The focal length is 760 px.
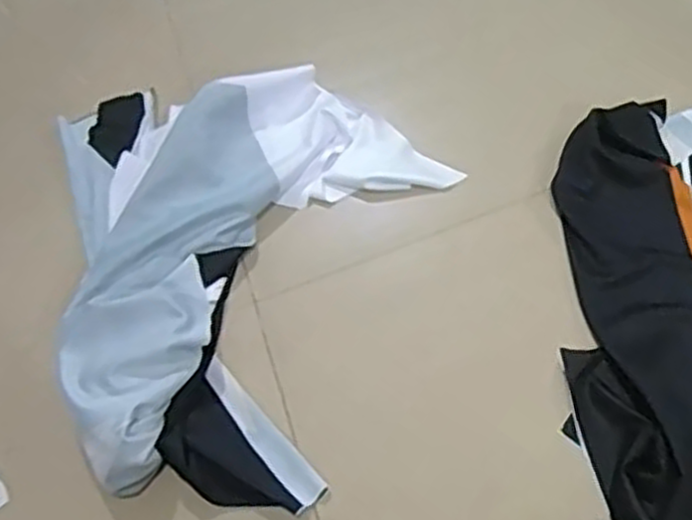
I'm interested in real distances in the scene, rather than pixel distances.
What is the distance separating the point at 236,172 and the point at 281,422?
0.26 m

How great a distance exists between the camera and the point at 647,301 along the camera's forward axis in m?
0.67

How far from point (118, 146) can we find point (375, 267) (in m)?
0.35

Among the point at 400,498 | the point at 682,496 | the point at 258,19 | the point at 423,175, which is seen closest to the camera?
the point at 682,496

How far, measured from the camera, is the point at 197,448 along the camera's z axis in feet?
2.21

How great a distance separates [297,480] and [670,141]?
486 millimetres

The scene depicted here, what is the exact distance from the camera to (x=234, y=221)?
0.78 metres

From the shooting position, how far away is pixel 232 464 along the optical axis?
0.67 m

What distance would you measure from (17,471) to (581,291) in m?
0.51

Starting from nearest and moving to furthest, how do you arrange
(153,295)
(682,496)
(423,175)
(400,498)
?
(682,496) → (400,498) → (153,295) → (423,175)

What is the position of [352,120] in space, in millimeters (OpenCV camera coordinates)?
(9, -151, 827)

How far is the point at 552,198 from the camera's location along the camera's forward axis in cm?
73.8

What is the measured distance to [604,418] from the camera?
2.047 ft

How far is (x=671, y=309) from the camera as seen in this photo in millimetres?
663

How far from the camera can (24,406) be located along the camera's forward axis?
2.421 ft

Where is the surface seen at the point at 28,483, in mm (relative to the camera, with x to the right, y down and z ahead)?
(-257, 183, 701)

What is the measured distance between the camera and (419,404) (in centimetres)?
68.1

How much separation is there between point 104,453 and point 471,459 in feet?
0.96

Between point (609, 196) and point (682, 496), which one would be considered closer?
point (682, 496)

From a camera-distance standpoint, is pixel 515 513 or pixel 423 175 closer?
pixel 515 513

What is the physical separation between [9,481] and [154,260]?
0.707 feet

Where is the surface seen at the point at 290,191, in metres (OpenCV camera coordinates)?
(-0.055, -0.072, 0.807)

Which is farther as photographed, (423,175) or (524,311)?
(423,175)
